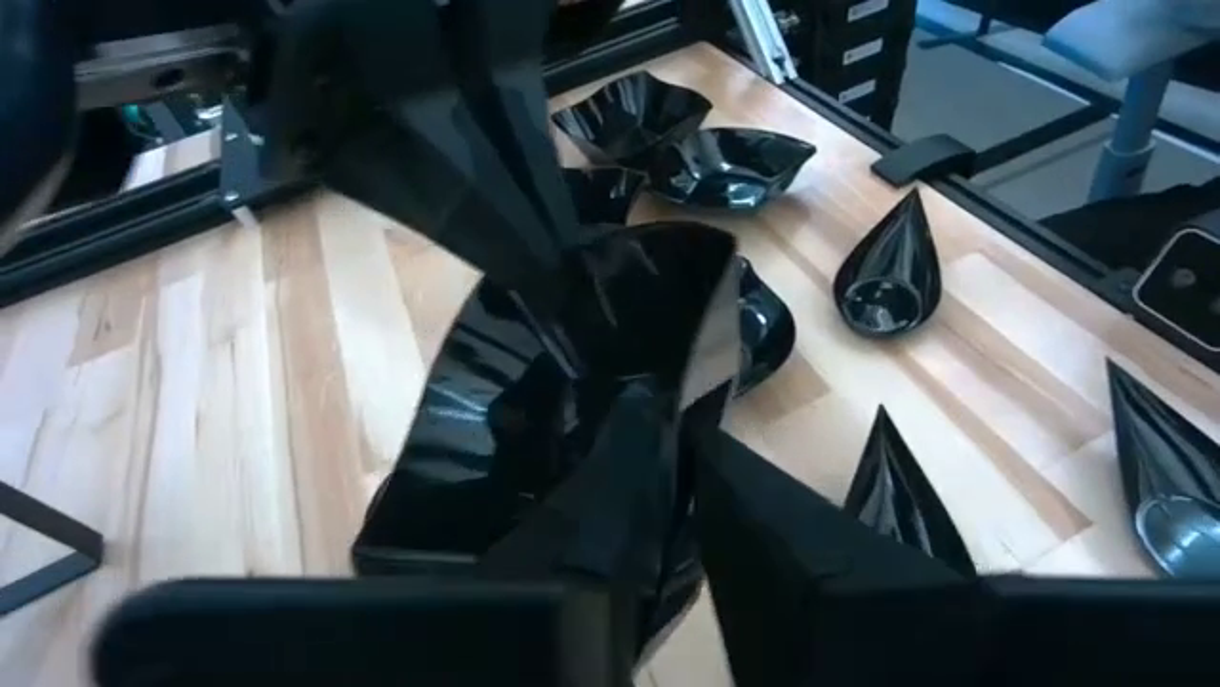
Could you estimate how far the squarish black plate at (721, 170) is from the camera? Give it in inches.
15.2 inches.

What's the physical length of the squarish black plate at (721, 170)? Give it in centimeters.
9.3 centimeters.

